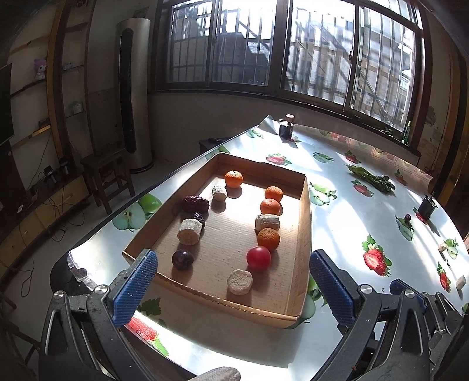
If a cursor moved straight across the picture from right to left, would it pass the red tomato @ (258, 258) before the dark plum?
yes
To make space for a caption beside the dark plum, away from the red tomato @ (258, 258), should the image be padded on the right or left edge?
left
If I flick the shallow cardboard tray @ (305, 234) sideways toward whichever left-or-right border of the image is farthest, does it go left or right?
left
